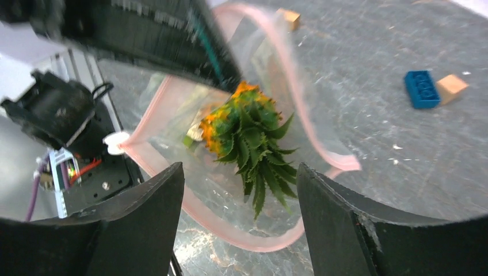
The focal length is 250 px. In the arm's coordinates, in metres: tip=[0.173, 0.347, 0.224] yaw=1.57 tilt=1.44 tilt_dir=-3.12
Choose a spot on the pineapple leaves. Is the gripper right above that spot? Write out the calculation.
Pineapple leaves: at (251, 142)
Going straight down, the gripper lands at: (259, 235)
Error right in the image ~ 0.001 m
Error up in the image ~ 0.064 m
Image right, in the arm's axes = (cos(yaw), sin(yaw)) = (cos(1.57), sin(1.57)) = (0.001, 1.000)
Image up, in the arm's axes = (-sin(yaw), cos(yaw)) = (-1.000, 0.001)
Move = error right * image right + error up * image up = 0.001 * (0.001, 1.000) + 0.064 * (-1.000, 0.001) = (-0.064, 0.001) m
New position = tip + move = (0.173, 0.347) + (-0.064, 0.001) = (0.109, 0.348) m
Length of the move = sqrt((-0.064)**2 + 0.001**2) = 0.064 m
Lined up (within 0.02 m)? 0.064 >= 0.02, so no
